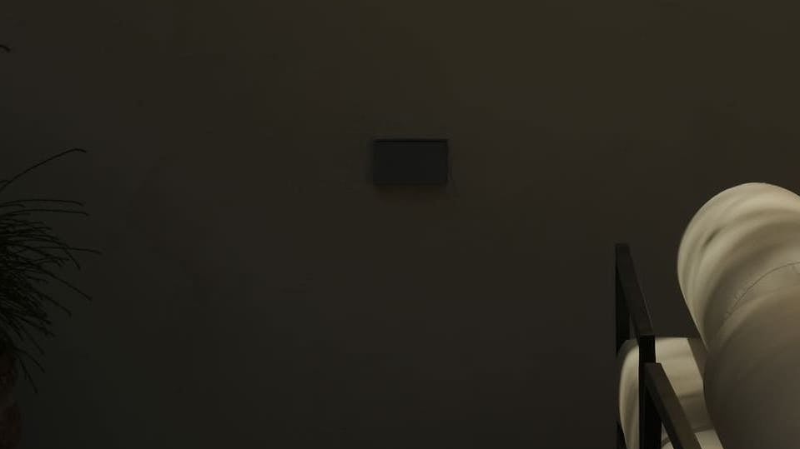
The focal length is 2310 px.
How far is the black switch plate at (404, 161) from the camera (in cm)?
482.8
